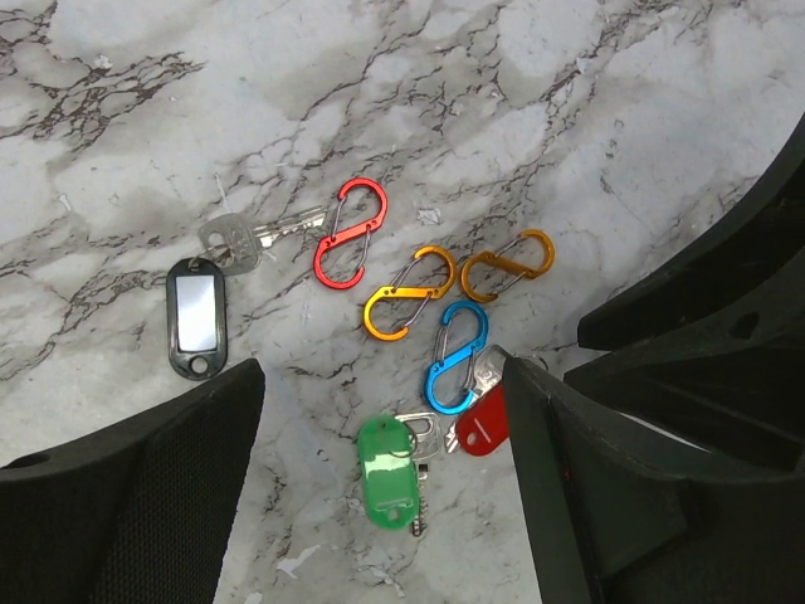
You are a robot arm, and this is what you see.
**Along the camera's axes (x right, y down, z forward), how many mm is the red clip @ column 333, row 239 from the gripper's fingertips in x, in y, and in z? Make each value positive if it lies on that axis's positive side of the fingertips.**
[-24, -48, 59]

